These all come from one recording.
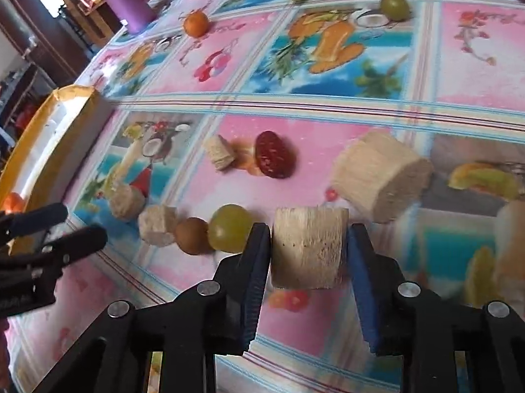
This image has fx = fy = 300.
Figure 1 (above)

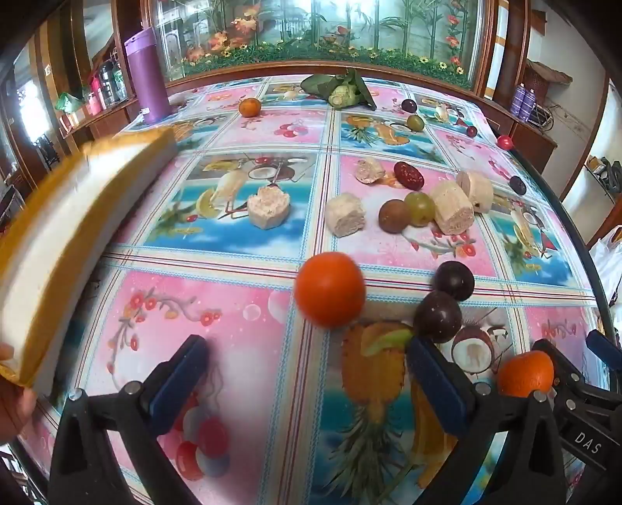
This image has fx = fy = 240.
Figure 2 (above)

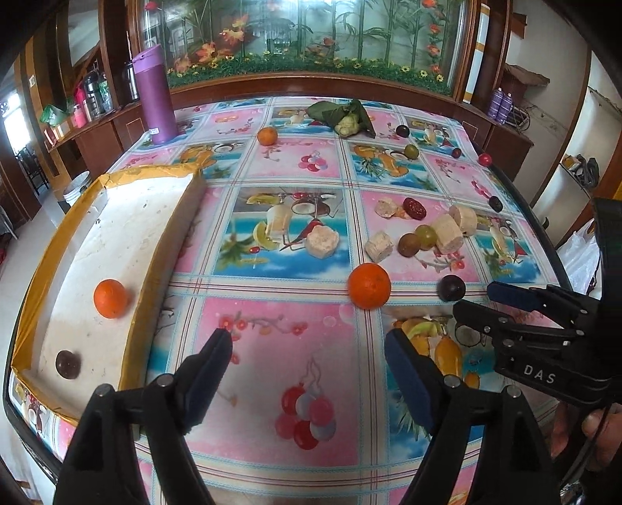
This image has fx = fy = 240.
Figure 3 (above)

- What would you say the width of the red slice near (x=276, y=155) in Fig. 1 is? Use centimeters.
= 2.0
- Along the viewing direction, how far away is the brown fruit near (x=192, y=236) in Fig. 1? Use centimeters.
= 14.7
